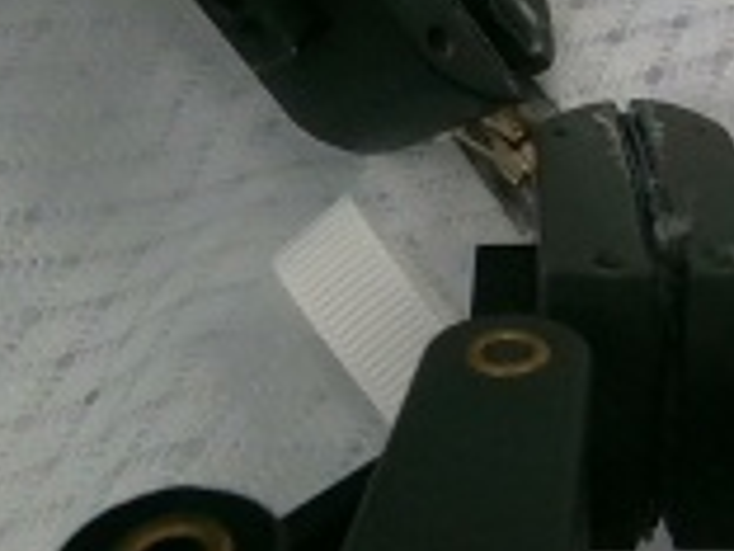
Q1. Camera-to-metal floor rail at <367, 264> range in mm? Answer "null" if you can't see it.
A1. null

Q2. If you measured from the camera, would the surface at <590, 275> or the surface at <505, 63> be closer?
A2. The surface at <590, 275>.

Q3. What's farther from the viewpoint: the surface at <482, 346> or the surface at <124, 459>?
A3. The surface at <124, 459>.

